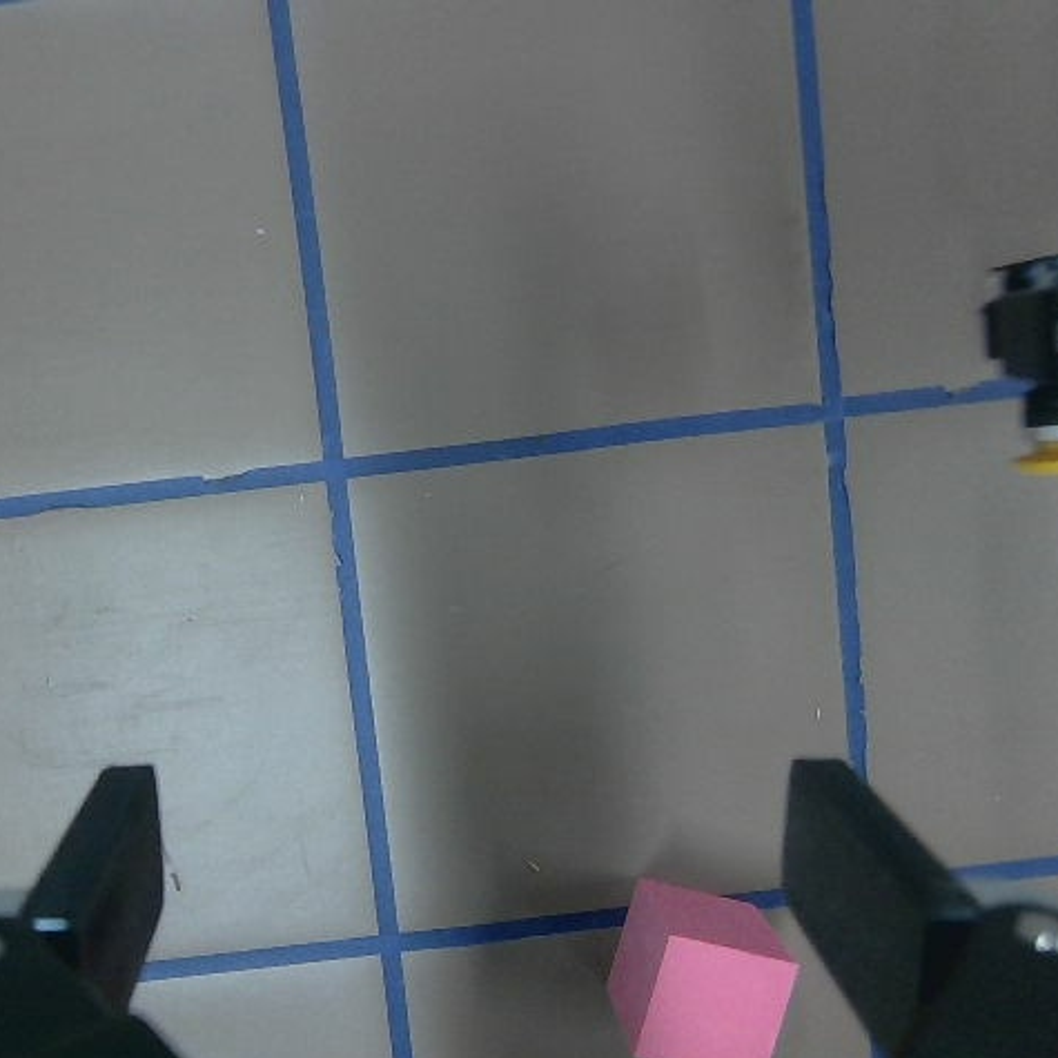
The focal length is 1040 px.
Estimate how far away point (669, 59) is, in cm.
48.1
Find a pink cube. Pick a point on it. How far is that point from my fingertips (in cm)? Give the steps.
Where the fingertips would meet: at (471, 784), depth: about 15.9 cm
Pink cube: at (702, 970), depth: about 45.3 cm
Forward = object depth - fingertip depth = 45.3 - 15.9 = 29.4 cm
Right of the fingertips: about 12.2 cm
Down from the fingertips: about 15.3 cm
Distance = sqrt(forward^2 + right^2 + down^2) = sqrt(29.4^2 + 12.2^2 + 15.3^2) = 35.3 cm
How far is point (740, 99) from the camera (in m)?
0.483
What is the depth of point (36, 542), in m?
0.499
